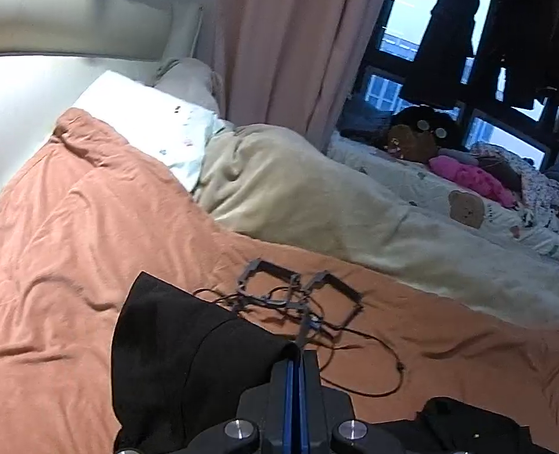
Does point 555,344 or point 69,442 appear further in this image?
point 555,344

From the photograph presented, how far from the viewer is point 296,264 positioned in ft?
2.333

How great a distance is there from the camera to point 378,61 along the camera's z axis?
2.066 meters

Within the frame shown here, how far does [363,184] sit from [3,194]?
0.869 metres

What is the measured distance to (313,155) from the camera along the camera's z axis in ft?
3.111

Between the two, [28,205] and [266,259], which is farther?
[266,259]

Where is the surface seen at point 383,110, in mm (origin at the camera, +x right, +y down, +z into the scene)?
(633, -734, 2087)

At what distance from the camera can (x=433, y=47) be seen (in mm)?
1452

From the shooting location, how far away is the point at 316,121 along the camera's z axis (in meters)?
1.320

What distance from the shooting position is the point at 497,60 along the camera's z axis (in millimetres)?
1655

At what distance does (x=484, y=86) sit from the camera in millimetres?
1852

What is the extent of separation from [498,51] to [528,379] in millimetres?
1806

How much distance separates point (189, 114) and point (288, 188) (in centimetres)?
33.3

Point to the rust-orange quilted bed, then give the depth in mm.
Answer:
(3, 340), 378 mm

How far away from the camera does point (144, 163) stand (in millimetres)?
697

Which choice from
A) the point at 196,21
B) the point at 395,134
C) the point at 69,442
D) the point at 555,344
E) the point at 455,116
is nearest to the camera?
the point at 69,442

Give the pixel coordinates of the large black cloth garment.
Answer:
[189, 369]

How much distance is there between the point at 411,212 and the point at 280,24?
0.841 m

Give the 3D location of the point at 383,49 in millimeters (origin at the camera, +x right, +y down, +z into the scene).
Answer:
(655, -1162, 2053)
